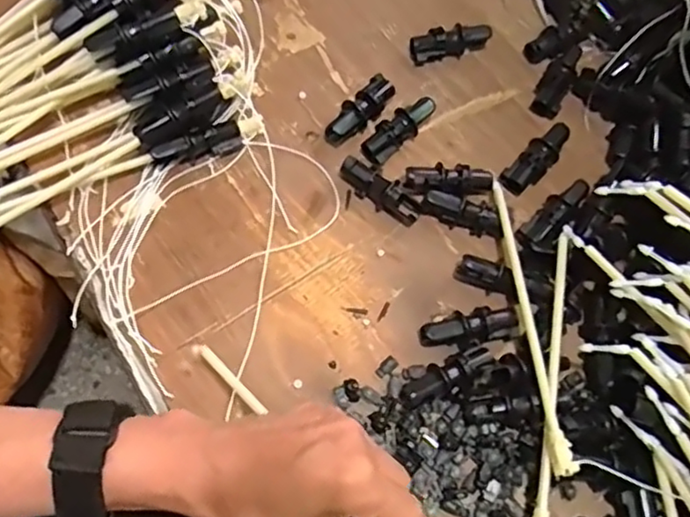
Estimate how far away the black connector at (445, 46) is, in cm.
52.6
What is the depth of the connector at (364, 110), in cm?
49.4
